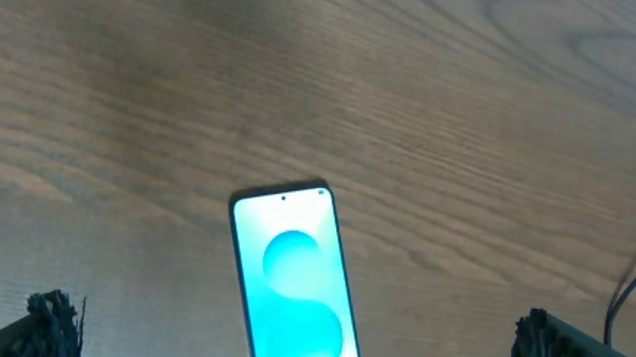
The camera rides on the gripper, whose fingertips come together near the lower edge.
The distance from the fingertips to the phone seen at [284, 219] is 231 mm.
